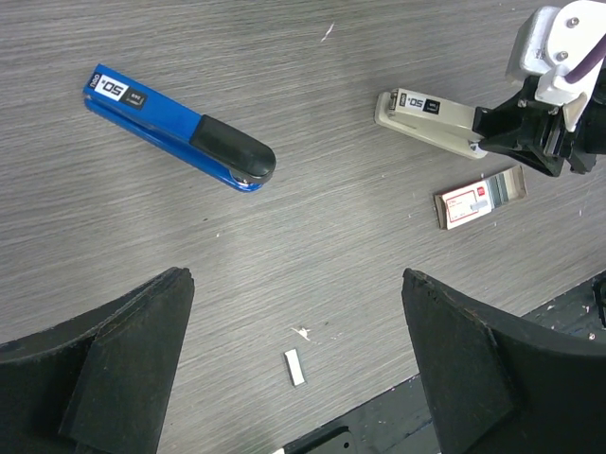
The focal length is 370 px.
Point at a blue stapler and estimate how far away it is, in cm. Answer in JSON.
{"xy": [204, 142], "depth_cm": 26.8}
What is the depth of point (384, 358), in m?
0.398
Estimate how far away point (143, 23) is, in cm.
29.8
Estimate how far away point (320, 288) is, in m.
0.366
